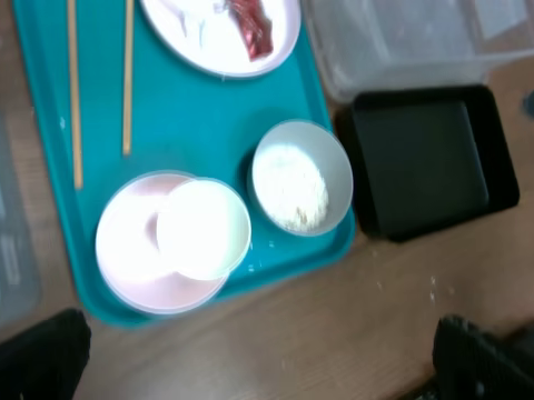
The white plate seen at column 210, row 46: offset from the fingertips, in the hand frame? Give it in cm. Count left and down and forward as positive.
6, -5, 36
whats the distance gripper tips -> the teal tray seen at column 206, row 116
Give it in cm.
33
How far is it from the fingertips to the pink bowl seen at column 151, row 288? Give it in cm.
24
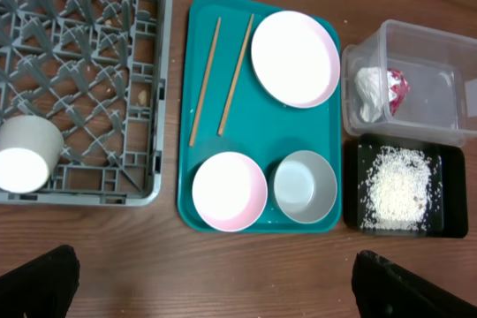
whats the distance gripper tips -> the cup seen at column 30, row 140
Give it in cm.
31
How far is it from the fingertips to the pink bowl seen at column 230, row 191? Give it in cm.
37
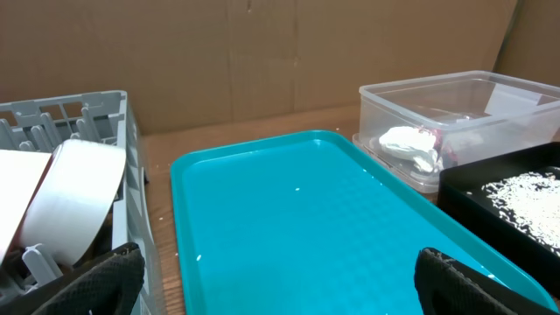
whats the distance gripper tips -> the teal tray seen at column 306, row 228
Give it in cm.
25
